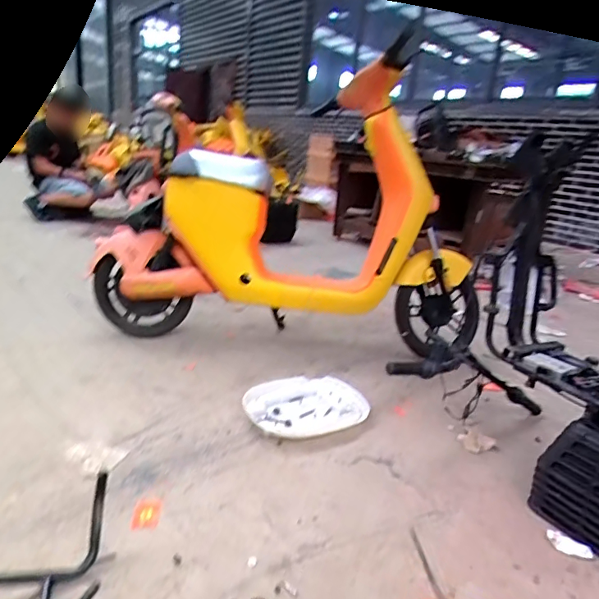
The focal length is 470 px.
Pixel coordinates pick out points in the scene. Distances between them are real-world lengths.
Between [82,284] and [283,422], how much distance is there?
1477mm

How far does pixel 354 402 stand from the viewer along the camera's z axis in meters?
1.39

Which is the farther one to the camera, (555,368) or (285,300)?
(285,300)

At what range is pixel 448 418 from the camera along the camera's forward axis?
53.94 inches

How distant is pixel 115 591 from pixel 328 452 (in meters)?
0.57

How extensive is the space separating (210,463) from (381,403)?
0.54 meters

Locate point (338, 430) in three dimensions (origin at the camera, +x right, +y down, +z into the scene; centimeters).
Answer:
(10.6, 35.5, 127.9)

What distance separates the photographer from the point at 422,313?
69.78 inches

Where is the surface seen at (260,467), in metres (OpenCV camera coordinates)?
(-0.093, 0.402, 1.132)

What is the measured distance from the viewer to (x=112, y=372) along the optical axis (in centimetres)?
150.6

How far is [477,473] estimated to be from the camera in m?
1.18

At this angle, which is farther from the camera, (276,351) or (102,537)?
(276,351)

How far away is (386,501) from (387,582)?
215 mm

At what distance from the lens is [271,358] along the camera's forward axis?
1.76 meters

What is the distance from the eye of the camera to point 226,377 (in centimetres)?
158.5

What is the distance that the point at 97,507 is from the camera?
86.8 cm

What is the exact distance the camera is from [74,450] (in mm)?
1128

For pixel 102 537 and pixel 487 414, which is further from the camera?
pixel 487 414

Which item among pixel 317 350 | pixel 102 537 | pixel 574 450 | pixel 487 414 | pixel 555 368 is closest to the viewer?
pixel 102 537

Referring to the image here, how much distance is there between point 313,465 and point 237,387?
0.44 m

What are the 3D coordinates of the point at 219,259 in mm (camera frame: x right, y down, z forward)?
(-279, -139, 1648)

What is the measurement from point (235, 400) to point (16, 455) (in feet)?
1.83

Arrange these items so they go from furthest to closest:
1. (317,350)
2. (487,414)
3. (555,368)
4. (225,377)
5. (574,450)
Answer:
(317,350) > (225,377) > (487,414) > (555,368) > (574,450)
